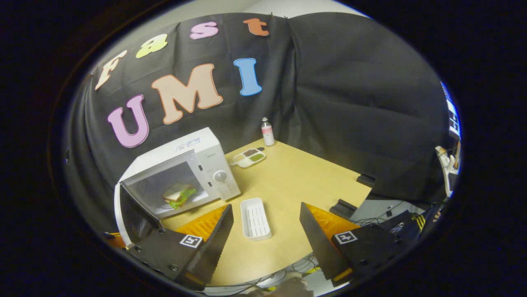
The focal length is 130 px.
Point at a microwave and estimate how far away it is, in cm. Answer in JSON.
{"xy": [181, 173], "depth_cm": 59.9}
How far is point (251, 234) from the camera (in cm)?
31.1
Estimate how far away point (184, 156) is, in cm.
35.3
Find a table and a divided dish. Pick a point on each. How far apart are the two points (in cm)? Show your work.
Table: pixel (305, 173), depth ≈ 53.3 cm
Divided dish: pixel (248, 158), depth ≈ 71.3 cm
Offset across the image ≈ 26.7 cm
Depth offset = 71.3 - 53.3 = 18.0 cm
Straight-line distance = √(offset across the image² + depth offset²) = √(26.7² + 18.0²) = 32.2 cm
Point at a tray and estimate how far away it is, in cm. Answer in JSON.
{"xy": [255, 213], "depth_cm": 38.1}
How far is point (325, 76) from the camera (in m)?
0.69
